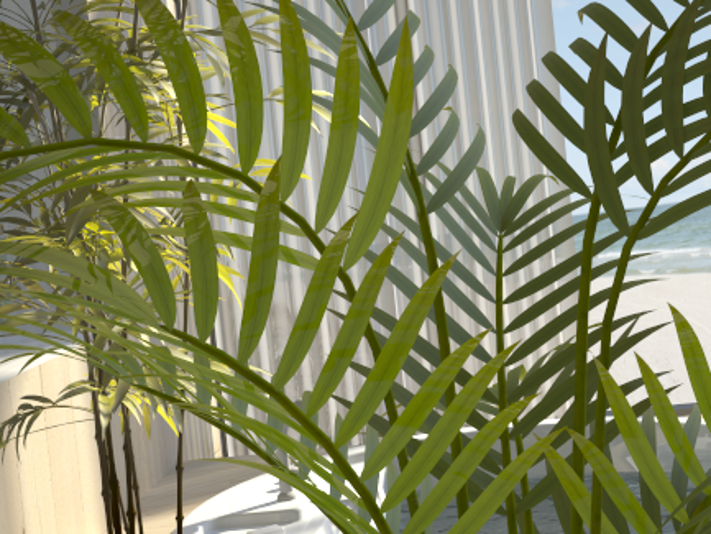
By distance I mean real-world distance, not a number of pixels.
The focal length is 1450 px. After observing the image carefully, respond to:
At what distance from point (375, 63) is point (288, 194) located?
0.71 feet

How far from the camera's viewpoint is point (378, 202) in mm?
1029

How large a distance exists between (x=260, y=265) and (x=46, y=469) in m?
2.56

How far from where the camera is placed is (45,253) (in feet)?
2.70

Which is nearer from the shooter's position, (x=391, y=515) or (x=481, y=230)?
(x=391, y=515)

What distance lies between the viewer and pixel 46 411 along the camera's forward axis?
3.37m

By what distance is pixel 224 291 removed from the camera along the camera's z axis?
15.8ft

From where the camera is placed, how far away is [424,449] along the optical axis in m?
1.01

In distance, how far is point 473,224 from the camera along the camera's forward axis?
1.38 m

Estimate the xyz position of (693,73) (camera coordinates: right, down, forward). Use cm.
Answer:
(26, -15, 111)

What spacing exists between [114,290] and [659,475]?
1.46 feet

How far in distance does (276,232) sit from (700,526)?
46cm

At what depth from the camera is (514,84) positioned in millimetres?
4588

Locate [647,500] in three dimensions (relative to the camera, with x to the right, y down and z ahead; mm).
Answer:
(267, 213, 1323)

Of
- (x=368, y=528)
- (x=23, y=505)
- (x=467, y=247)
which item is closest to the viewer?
(x=368, y=528)

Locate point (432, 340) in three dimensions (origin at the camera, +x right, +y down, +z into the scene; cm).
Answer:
(25, 24, 475)

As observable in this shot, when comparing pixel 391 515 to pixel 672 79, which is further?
pixel 391 515

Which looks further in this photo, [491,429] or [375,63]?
[375,63]

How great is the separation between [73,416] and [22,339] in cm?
25

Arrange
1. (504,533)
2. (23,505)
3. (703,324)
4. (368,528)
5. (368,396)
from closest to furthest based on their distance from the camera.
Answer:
1. (368,396)
2. (368,528)
3. (23,505)
4. (504,533)
5. (703,324)

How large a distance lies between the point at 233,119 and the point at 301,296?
614 mm

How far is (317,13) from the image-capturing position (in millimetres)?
4698

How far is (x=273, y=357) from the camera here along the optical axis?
4793 millimetres
